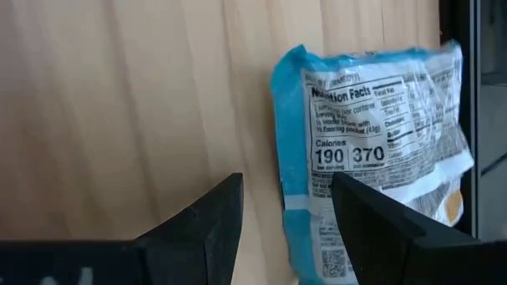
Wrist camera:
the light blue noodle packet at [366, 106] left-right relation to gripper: right
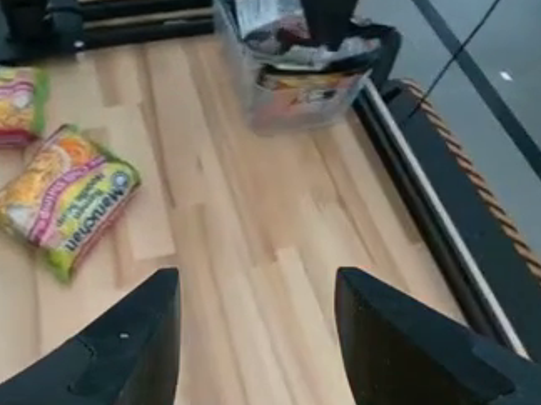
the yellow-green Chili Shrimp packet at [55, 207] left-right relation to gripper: left
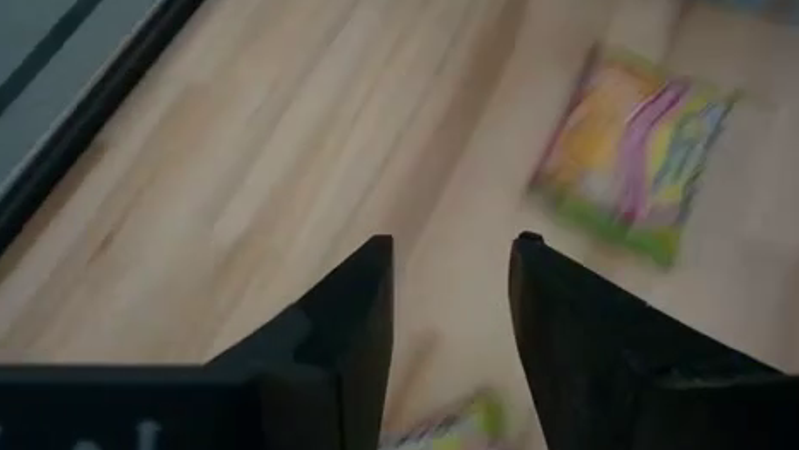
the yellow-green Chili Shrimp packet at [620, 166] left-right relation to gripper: right
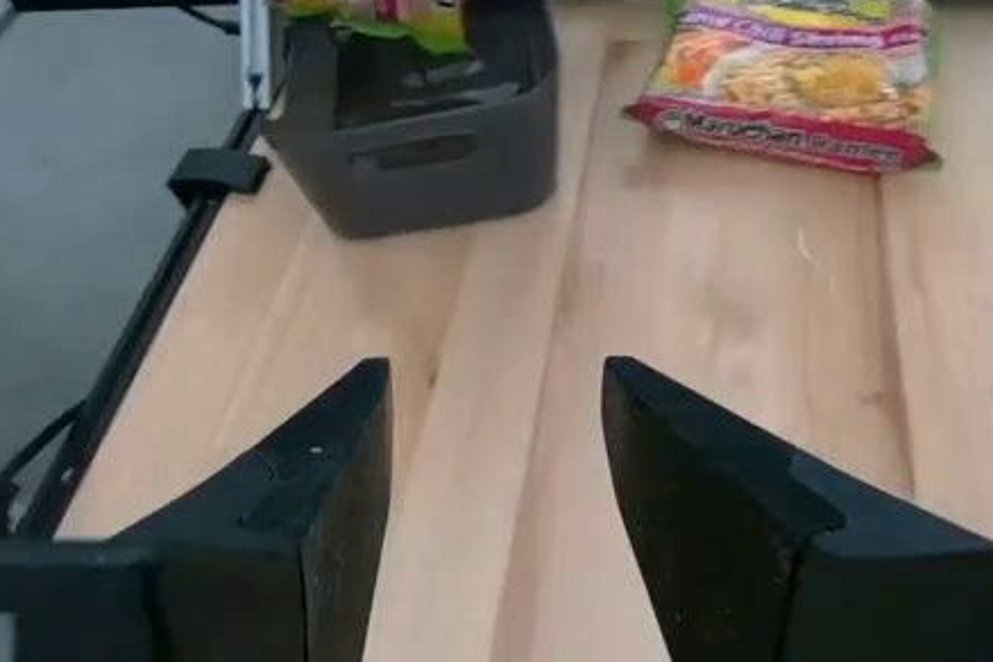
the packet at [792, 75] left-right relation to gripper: right
